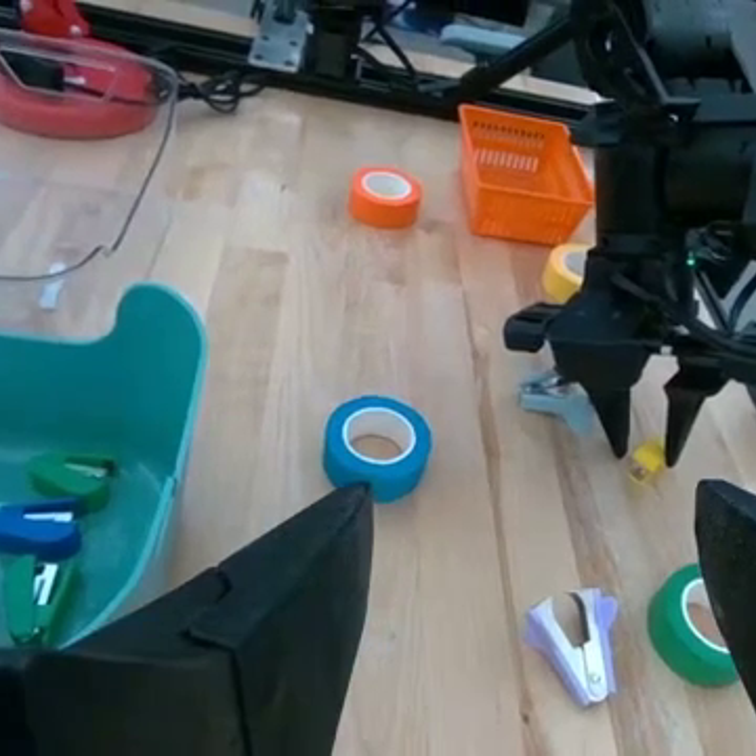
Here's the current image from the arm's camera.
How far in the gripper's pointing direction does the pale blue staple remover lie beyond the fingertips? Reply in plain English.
0.333 meters from the fingertips.
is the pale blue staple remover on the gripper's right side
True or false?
True.
